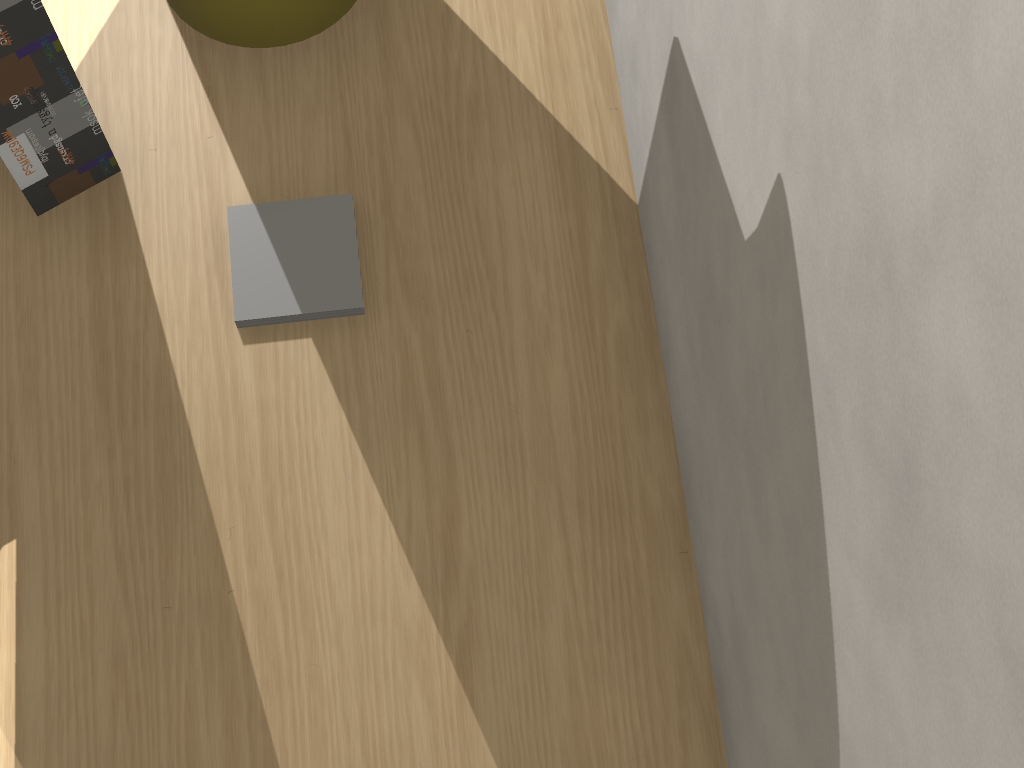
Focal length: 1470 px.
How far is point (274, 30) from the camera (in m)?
0.575
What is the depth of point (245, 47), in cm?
58.5
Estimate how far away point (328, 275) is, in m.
0.543
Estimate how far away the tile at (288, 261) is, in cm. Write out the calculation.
True span ≈ 4.7 cm
Edges: (231, 267), (358, 254)
Apparent span = sqrt((358 - 231)^2 + (267 - 254)^2) = 128 px
Distance from the camera = focal length * true span / apparent span = 1470 * 4.7 / 128 = 54.0 cm
